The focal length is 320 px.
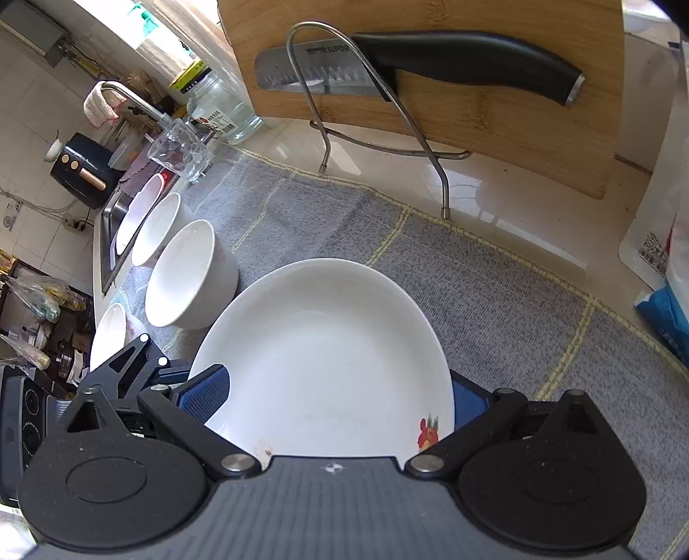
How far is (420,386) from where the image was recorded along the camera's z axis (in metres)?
0.125

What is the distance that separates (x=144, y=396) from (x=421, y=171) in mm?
240

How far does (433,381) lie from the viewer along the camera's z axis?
0.117 m

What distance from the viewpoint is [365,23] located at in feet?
0.457

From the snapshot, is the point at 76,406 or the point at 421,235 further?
the point at 421,235

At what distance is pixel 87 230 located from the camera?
153.7 cm

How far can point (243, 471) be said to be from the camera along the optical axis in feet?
0.180

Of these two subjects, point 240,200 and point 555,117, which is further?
point 240,200

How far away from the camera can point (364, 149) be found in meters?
0.283

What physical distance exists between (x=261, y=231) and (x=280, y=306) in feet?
0.523

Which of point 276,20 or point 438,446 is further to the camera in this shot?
point 276,20

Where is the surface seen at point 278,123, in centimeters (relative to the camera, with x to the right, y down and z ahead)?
(-7.8, -24.2, 40.8)

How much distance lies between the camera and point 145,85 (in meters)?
0.745

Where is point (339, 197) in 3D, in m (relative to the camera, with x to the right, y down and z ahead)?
(0.006, -0.084, 0.272)

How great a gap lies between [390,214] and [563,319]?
146 mm

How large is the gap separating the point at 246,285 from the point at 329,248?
0.301ft

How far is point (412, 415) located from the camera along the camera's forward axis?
0.124 m
